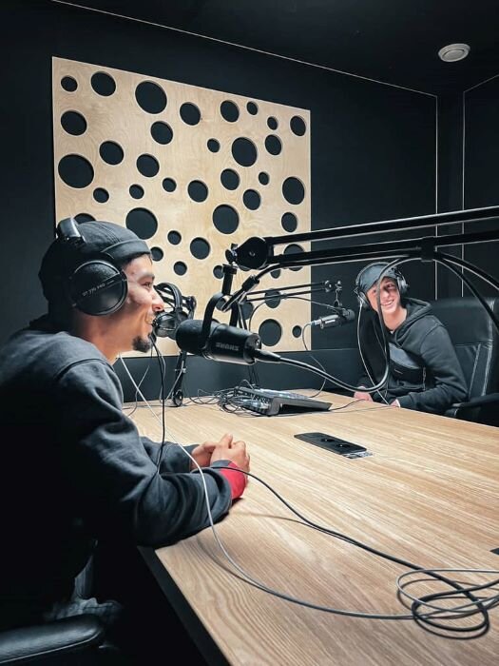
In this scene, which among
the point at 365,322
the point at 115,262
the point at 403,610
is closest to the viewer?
the point at 403,610

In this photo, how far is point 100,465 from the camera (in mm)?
773

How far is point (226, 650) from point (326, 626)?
12 cm

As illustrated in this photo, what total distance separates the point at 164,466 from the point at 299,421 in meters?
0.69

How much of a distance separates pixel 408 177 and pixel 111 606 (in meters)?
3.04

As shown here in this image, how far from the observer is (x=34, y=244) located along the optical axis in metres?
2.22

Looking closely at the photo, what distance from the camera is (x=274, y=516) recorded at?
0.91m

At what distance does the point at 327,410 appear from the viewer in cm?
196

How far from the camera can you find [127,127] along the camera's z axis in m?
2.38

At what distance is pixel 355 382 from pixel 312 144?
1.41 m

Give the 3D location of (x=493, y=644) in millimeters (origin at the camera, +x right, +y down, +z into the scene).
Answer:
(264, 336, 540)

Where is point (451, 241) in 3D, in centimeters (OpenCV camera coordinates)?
(29, -13, 72)

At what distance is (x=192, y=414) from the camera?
1913mm

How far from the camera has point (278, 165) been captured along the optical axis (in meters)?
2.76

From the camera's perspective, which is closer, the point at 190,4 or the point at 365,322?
the point at 190,4

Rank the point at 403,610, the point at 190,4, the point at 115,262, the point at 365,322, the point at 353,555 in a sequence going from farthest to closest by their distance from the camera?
1. the point at 365,322
2. the point at 190,4
3. the point at 115,262
4. the point at 353,555
5. the point at 403,610

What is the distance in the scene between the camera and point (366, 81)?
3.10m

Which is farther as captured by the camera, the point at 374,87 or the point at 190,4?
the point at 374,87

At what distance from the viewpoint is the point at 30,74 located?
221 cm

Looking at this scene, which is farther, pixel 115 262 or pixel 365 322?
pixel 365 322

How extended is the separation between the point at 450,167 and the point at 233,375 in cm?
208

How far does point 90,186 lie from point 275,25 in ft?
4.04

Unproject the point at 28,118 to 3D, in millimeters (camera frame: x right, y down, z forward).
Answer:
(-980, -949, 2213)
